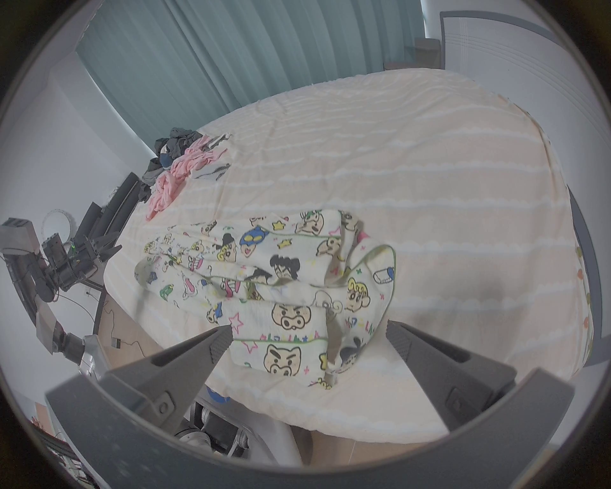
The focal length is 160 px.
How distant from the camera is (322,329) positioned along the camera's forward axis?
17.2 cm

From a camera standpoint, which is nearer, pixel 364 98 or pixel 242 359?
pixel 242 359

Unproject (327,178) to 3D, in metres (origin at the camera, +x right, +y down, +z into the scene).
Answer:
(0.044, -0.130, 0.310)

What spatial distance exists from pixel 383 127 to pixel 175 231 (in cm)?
60.3

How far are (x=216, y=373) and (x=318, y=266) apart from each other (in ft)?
0.785

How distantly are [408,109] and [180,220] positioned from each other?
73.0 centimetres

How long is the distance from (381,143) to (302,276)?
32.7 cm

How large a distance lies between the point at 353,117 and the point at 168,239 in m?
0.629

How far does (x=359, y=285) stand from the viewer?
198 mm

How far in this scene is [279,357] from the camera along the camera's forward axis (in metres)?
0.164

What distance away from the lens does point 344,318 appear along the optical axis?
0.628 feet

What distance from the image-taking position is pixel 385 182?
255 millimetres

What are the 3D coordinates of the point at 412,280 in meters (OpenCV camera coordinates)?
(0.135, 0.045, 0.183)

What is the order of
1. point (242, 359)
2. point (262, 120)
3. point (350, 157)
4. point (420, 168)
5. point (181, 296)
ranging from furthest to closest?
point (262, 120)
point (350, 157)
point (181, 296)
point (420, 168)
point (242, 359)

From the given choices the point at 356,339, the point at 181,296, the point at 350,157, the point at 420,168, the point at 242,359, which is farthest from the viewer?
the point at 350,157

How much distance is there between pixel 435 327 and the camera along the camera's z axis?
5.87 inches

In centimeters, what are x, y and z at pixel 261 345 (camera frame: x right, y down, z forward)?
(-5.3, 12.3, 17.7)

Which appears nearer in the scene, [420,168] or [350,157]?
[420,168]

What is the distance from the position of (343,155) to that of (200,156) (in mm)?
638

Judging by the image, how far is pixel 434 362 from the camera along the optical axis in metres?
0.051

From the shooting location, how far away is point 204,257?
294 mm

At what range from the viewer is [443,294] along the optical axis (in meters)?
0.160
